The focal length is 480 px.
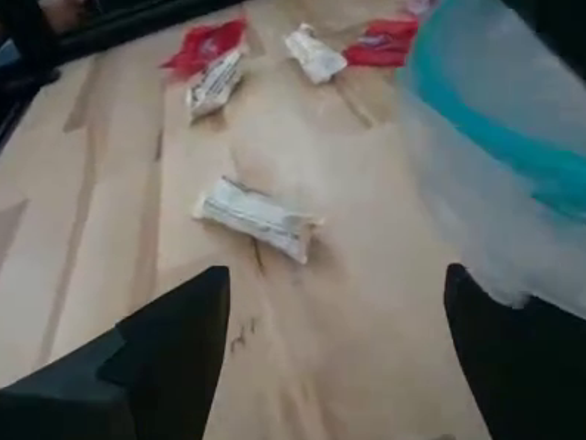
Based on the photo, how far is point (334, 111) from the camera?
281mm

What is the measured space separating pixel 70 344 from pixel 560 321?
0.588ft

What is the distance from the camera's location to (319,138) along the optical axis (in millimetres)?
262

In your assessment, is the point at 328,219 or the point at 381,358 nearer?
the point at 381,358

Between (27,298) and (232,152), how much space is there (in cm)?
12.8

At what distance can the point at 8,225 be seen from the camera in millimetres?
285

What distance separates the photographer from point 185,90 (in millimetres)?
370

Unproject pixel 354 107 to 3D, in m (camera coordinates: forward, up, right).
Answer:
(0.279, 0.066, 0.036)

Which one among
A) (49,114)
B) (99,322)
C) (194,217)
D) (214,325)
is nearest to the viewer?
(214,325)

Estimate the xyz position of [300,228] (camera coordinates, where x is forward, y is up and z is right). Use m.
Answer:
(0.191, -0.003, 0.003)

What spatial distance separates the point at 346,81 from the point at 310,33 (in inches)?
2.90

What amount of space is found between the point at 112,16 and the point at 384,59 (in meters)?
0.392

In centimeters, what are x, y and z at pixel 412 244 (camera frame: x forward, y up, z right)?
(18.3, -0.9, 4.5)

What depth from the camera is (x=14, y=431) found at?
0.037m

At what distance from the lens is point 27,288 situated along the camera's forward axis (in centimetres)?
23.1

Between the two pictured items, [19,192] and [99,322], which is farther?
[19,192]

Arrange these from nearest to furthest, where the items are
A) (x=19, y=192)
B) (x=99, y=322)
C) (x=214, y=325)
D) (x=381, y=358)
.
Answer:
(x=214, y=325) → (x=381, y=358) → (x=99, y=322) → (x=19, y=192)

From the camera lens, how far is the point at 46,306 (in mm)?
217

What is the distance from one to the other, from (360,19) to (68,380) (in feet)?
1.253

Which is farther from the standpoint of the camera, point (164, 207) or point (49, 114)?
point (49, 114)

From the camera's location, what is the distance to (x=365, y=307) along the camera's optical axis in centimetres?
16.7

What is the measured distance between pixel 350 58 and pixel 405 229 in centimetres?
17.8

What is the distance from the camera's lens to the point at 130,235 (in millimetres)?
240
